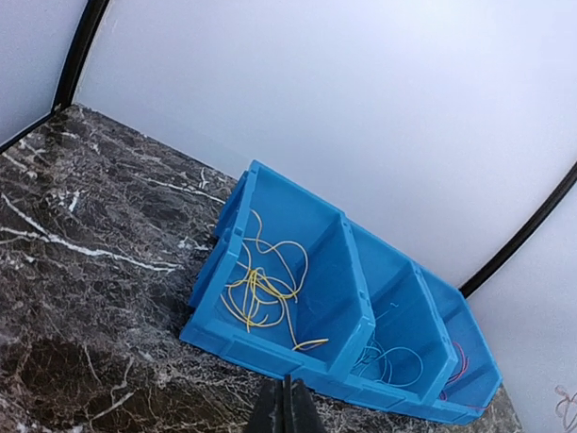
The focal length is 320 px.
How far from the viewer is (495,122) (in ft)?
2.080

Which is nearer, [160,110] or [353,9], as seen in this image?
[353,9]

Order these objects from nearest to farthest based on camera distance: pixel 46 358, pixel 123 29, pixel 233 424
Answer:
pixel 46 358 < pixel 233 424 < pixel 123 29

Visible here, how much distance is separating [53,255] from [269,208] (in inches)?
11.07

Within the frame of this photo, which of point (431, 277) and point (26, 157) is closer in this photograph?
point (26, 157)

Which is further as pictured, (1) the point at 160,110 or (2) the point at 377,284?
(1) the point at 160,110

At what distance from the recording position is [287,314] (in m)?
0.397

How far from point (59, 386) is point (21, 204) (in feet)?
0.691

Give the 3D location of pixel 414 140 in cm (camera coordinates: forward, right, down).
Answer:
(64.5, 27.0, -16.3)

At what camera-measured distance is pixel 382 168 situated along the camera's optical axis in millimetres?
677

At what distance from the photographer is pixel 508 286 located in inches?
32.05

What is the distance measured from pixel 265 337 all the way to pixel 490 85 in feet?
2.232

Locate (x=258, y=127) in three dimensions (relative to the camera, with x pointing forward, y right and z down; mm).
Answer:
(602, -56, -169)

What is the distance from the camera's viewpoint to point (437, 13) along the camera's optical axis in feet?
1.624

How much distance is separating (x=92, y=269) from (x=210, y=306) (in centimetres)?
14.0

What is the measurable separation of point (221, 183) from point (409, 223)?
1.554ft

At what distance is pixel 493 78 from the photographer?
0.573m

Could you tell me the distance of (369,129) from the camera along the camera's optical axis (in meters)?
0.625

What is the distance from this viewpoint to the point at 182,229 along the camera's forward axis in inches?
16.37

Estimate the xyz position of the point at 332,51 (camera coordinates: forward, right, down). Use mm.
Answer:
(532, 81, -298)

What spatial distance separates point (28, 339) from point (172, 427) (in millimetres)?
141

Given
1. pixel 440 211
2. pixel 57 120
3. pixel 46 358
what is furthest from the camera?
pixel 440 211

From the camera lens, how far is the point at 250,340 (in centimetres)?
26.7
